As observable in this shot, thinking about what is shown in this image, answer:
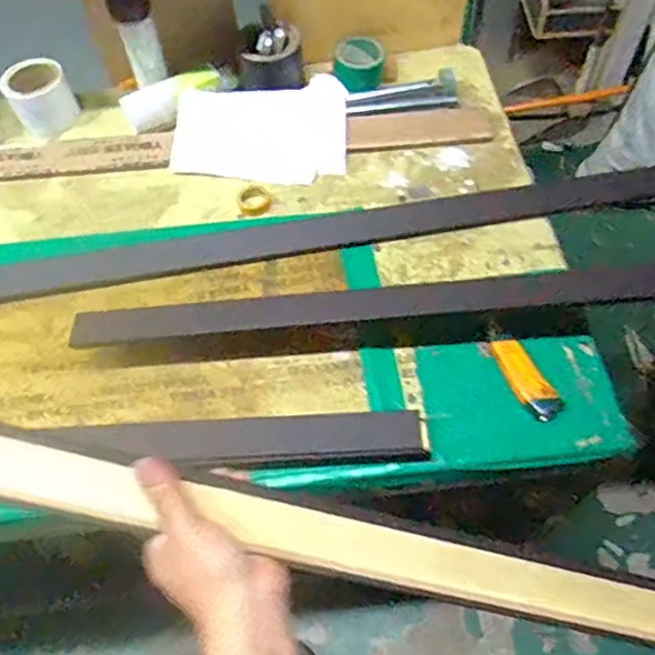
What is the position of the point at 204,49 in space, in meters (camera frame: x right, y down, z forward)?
(-0.220, -0.498, 1.128)

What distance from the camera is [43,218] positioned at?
1030 millimetres

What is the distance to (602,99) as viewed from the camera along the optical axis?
2200mm

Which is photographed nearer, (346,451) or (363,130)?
(346,451)

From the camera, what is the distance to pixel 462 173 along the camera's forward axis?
1039 mm

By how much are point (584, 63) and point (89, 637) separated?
8.069ft

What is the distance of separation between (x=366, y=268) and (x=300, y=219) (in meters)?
0.129

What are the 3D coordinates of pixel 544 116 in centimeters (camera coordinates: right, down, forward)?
(81.1, -79.0, 235.2)

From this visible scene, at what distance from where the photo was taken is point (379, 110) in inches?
44.09

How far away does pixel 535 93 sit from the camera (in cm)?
246.1

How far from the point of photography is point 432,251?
0.957m

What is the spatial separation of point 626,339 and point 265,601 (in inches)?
35.69

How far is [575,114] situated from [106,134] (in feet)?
5.985

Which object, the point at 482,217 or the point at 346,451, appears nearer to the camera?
the point at 346,451

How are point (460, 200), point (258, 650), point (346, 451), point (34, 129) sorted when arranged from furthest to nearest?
point (34, 129) > point (460, 200) > point (346, 451) > point (258, 650)

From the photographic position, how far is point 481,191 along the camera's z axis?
992 millimetres

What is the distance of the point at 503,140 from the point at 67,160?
2.465ft

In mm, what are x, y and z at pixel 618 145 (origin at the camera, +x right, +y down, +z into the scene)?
(953, -594, 2059)

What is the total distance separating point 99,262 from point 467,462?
60.9 centimetres

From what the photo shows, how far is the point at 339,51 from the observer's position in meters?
1.142

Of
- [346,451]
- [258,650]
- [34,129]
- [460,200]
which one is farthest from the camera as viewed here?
[34,129]

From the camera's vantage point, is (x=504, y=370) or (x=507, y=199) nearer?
(x=504, y=370)

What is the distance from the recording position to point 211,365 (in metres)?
0.855
